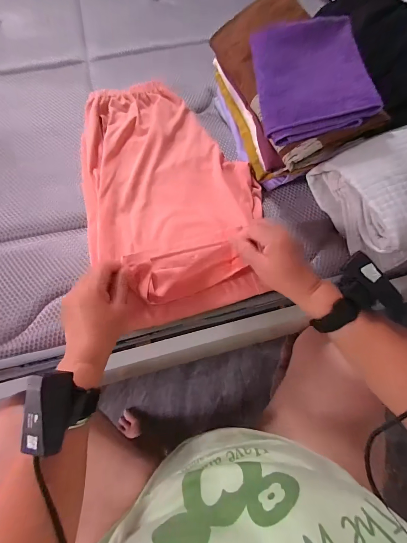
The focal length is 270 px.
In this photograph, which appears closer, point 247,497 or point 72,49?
point 247,497

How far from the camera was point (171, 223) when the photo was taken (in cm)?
43.1

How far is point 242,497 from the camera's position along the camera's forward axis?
28.4cm

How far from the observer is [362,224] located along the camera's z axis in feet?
1.26

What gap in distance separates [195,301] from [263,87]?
30.7 cm

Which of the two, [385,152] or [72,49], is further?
[72,49]

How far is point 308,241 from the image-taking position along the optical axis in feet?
1.38

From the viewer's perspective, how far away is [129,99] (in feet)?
1.69

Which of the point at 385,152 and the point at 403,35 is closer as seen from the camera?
the point at 385,152

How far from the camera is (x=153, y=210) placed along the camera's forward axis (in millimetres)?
439

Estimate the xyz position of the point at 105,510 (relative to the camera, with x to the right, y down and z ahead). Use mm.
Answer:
(-132, 321, 369)

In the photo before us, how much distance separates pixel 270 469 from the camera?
11.79 inches

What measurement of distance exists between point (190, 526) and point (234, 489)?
0.06 meters

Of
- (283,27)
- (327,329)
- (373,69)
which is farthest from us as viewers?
(373,69)

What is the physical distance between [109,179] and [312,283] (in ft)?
1.15

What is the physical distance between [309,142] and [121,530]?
53.0 centimetres

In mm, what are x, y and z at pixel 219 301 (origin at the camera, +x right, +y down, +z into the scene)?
(23, 43, 397)

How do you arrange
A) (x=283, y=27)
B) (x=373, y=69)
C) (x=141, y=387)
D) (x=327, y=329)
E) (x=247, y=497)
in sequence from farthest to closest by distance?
(x=141, y=387) > (x=373, y=69) > (x=283, y=27) > (x=327, y=329) > (x=247, y=497)

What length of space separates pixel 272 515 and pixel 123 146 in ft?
1.75

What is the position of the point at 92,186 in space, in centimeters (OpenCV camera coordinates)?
(-18.3, -13.9, 45.1)

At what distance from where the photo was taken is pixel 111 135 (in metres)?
0.48

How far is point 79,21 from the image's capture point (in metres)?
0.66

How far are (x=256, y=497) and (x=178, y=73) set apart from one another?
719mm
